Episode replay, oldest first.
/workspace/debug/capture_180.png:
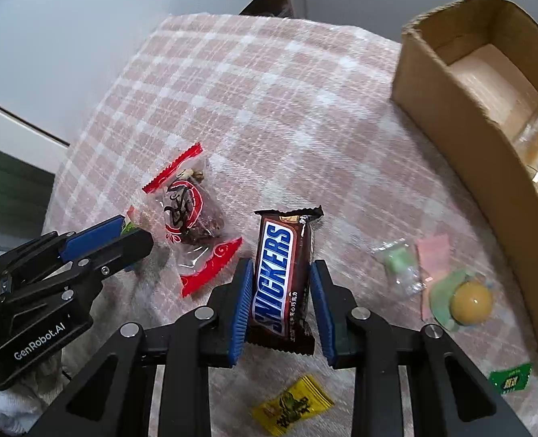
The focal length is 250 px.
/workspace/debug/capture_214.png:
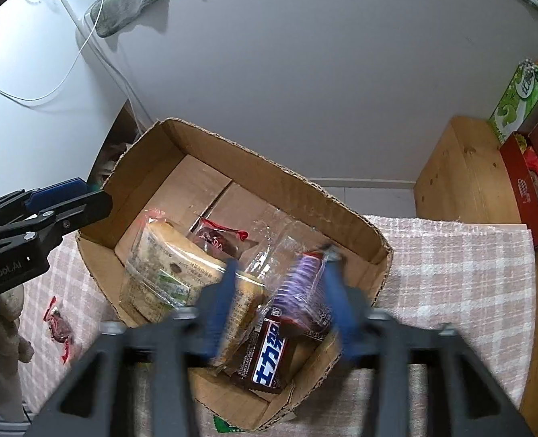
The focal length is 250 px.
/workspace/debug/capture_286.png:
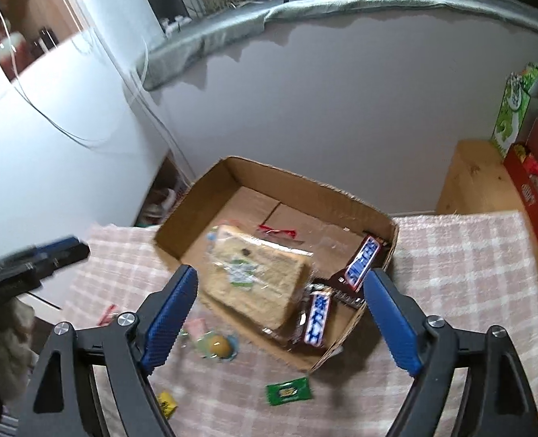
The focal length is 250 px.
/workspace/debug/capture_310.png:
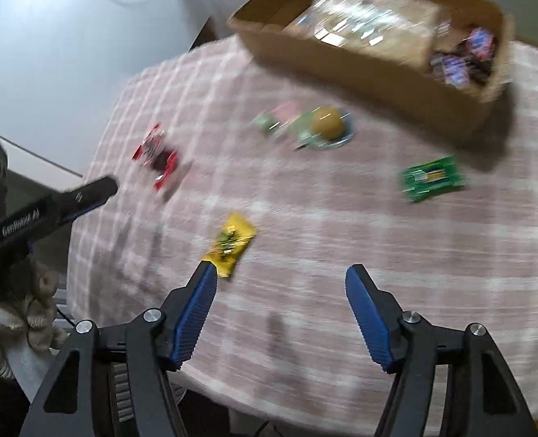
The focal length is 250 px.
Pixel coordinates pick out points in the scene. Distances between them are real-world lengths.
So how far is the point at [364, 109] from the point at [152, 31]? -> Around 56.3 cm, point to point.
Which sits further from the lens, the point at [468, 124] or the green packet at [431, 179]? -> The farther one is the green packet at [431, 179].
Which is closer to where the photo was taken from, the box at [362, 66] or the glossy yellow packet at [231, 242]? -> the box
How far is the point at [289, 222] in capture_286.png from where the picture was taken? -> That's 32.2 cm.
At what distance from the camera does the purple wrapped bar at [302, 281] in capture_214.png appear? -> About 16.5 cm from the camera.
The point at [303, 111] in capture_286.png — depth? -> Approximately 62.5 cm.
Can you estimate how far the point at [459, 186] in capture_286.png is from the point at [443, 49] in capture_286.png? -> Around 43.5 cm.
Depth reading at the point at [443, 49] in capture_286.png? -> Maybe 37.6 cm.
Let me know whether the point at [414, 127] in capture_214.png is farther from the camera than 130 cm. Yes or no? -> No.
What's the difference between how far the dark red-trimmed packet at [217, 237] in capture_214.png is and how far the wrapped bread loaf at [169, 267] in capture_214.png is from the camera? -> Just about 4.8 cm.
